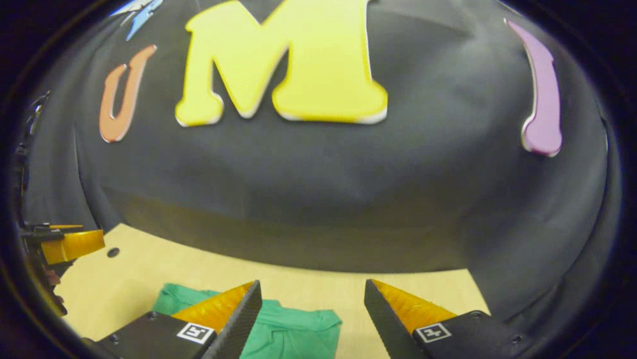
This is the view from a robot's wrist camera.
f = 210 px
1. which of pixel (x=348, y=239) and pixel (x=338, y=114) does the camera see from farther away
Pixel (x=348, y=239).
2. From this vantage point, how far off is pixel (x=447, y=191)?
Roughly 263mm.
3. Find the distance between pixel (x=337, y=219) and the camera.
Roughly 311mm.
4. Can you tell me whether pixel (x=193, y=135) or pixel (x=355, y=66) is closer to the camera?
Pixel (x=355, y=66).
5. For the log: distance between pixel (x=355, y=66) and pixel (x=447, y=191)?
Roughly 237mm.
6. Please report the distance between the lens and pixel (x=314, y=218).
Roughly 315mm.
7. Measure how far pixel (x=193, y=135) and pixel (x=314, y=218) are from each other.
Roughly 256mm.
